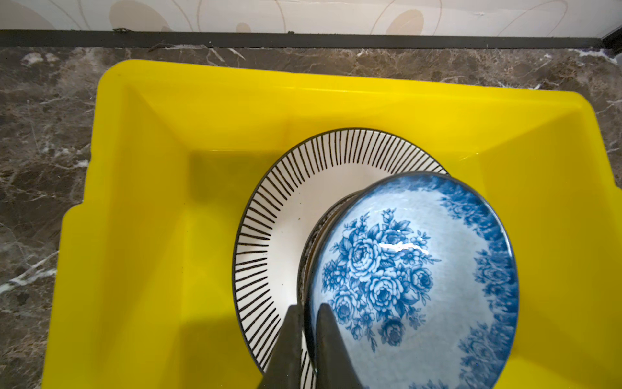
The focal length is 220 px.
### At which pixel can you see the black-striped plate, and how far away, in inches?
(269, 236), 6.9 inches

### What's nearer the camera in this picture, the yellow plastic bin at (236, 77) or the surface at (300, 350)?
The surface at (300, 350)

